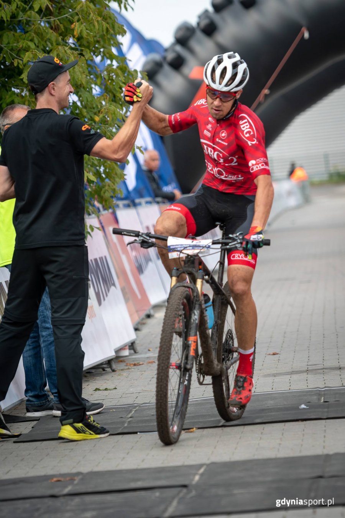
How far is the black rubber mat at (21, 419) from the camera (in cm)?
1088.8
